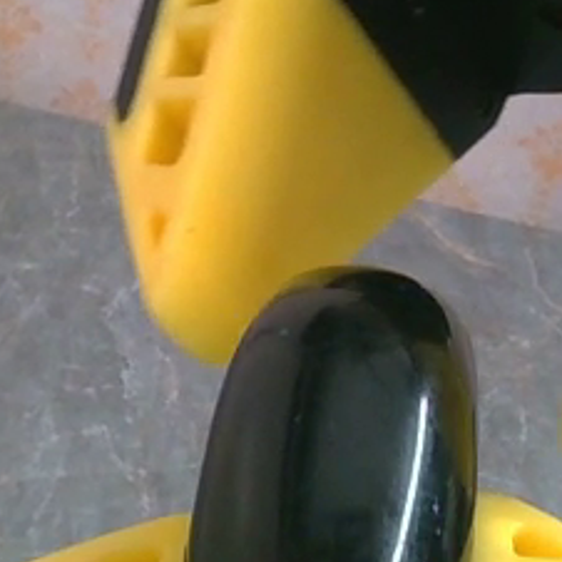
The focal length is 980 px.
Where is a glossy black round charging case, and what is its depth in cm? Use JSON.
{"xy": [329, 461], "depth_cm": 6.6}
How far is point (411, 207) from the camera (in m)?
0.680
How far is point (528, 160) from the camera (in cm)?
71.6
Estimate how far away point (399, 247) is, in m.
0.640
